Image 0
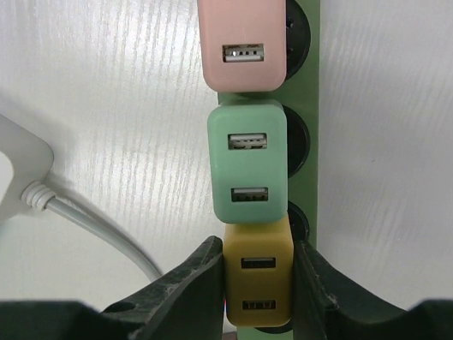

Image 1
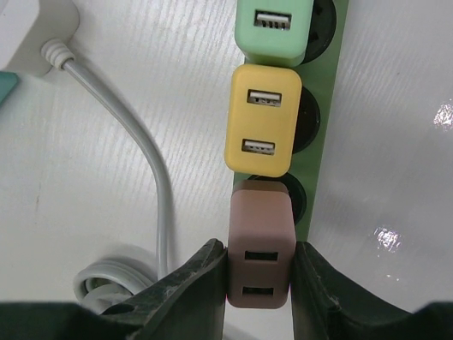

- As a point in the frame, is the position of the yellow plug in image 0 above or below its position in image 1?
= below
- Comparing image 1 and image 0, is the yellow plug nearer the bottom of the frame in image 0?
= yes
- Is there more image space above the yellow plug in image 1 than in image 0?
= no
